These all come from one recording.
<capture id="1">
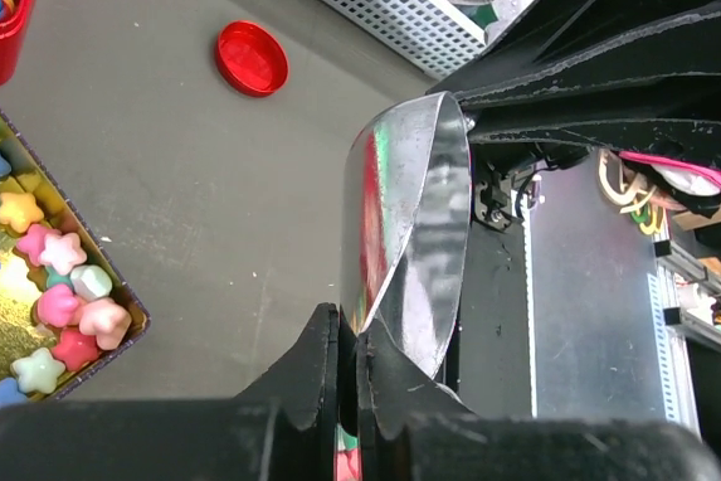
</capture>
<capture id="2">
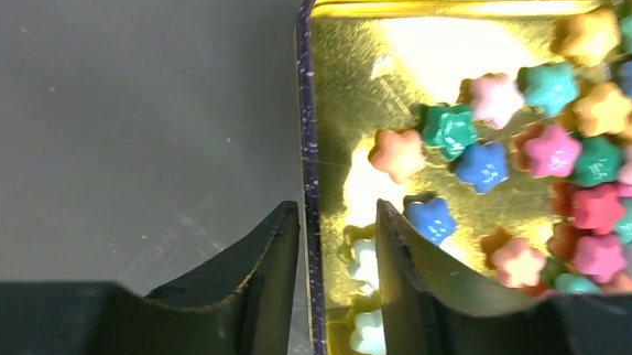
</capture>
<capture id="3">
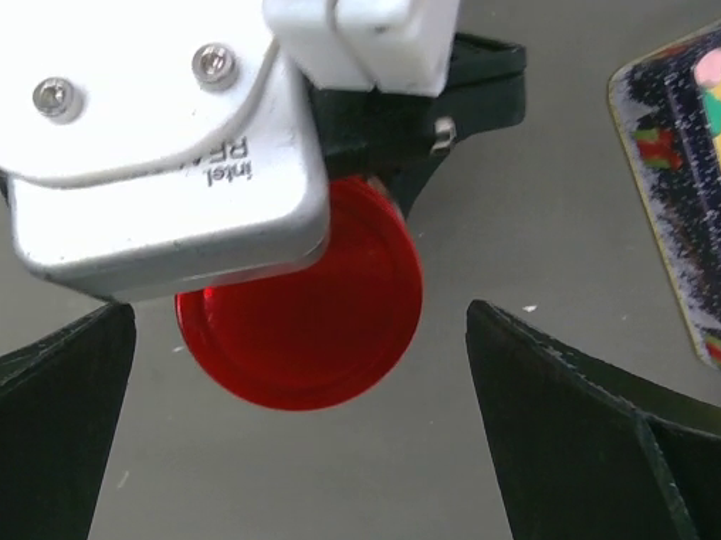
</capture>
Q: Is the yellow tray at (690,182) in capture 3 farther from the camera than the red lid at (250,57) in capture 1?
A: No
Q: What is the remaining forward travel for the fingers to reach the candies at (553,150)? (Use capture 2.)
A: Approx. 1.6 in
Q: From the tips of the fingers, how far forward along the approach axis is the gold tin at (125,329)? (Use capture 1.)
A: Approx. 2.4 in
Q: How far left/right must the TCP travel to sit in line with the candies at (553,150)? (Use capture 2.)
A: Right 3.7 in
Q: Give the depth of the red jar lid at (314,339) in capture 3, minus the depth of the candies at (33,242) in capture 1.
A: -5.0 in
